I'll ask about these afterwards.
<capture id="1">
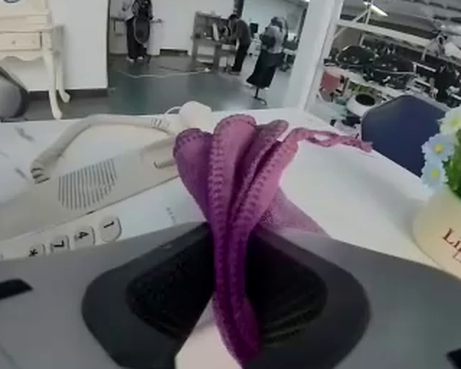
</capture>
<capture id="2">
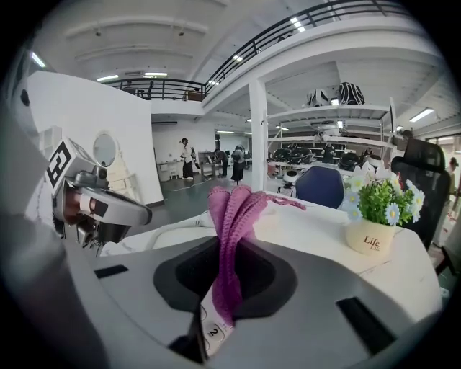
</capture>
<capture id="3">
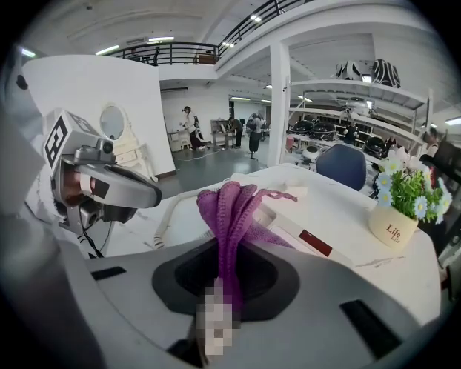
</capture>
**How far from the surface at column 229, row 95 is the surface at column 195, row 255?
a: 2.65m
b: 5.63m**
b

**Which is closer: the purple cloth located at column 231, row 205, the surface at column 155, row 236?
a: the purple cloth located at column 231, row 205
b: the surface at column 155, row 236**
a

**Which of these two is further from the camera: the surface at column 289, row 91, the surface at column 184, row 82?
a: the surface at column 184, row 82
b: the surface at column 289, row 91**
a

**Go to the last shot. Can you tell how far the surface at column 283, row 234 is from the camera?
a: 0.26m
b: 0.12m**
b

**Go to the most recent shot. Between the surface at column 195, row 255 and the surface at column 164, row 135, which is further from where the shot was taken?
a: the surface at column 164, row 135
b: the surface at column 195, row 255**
a

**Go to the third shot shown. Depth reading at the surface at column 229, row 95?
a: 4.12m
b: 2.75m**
a

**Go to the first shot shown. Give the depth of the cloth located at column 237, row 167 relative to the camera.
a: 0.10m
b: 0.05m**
a

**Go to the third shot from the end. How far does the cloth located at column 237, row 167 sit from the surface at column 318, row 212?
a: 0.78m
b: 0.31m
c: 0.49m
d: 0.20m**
d

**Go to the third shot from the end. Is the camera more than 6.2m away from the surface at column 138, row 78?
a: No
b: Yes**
a

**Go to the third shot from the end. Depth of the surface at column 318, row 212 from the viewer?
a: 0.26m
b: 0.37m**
a

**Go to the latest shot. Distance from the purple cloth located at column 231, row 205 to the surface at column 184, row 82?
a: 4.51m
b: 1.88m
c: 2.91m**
a

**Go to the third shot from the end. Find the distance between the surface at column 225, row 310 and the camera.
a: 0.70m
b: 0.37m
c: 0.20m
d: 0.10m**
d

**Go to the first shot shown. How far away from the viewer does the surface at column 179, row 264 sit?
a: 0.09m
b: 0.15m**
a

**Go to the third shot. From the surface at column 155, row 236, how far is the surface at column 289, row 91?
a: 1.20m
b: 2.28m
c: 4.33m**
b

